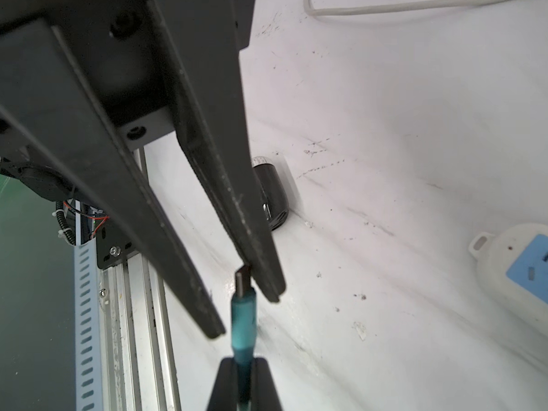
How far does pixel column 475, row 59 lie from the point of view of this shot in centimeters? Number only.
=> 29.6
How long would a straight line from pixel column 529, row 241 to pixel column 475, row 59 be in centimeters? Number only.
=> 16.7
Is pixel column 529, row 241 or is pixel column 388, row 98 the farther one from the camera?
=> pixel column 388, row 98
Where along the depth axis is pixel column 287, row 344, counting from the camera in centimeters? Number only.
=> 26.7
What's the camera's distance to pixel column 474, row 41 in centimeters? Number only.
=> 30.2
